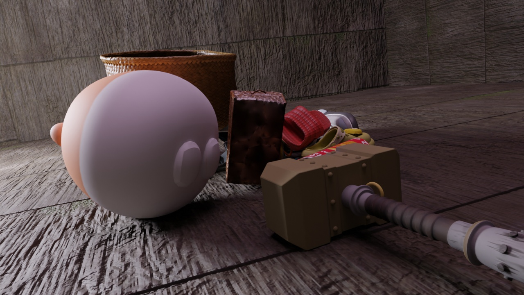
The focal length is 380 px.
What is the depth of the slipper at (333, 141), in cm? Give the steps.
Edge pixels: (301, 154), (374, 140)
True size across the view ≈ 18.4 cm
Apparent size = √((374 − 301)² + (154 − 140)²) = 74 px
Distance from the camera = focal length × true size ÷ apparent size = 380 × 18.4 ÷ 74 = 94.5 cm
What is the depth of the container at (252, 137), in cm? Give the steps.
Edge pixels: (258, 89), (253, 184)
True size across the view ≈ 20.0 cm
Apparent size = √((258 − 253)² + (184 − 89)²) = 95 px
Distance from the camera = focal length × true size ÷ apparent size = 380 × 20.0 ÷ 95 = 80.0 cm
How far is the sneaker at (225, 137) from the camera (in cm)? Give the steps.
Edge pixels: (219, 137), (320, 137)
True size across the view ≈ 28.7 cm
Apparent size = 320 − 219 = 101 px
Distance from the camera = focal length × true size ÷ apparent size = 380 × 28.7 ÷ 101 = 108.0 cm
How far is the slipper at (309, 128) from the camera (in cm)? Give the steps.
Edge pixels: (283, 142), (323, 113)
True size across the view ≈ 12.9 cm
Apparent size = √((323 − 283)² + (142 − 113)²) = 49 px
Distance from the camera = focal length × true size ÷ apparent size = 380 × 12.9 ÷ 49 = 100.0 cm
